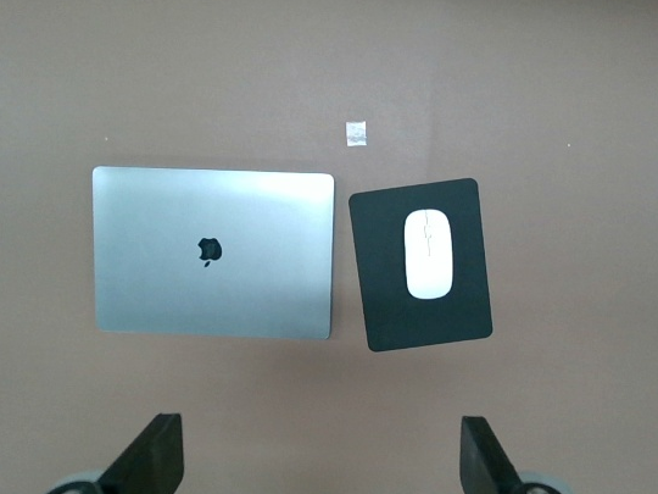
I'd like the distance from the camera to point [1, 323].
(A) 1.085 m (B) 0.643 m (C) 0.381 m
B

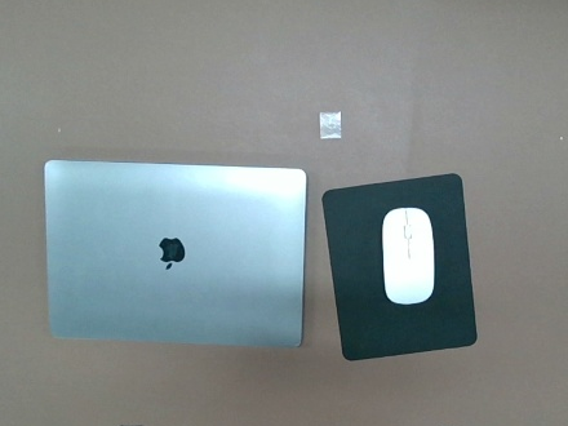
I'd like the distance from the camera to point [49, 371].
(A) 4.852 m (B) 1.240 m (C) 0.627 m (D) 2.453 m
C

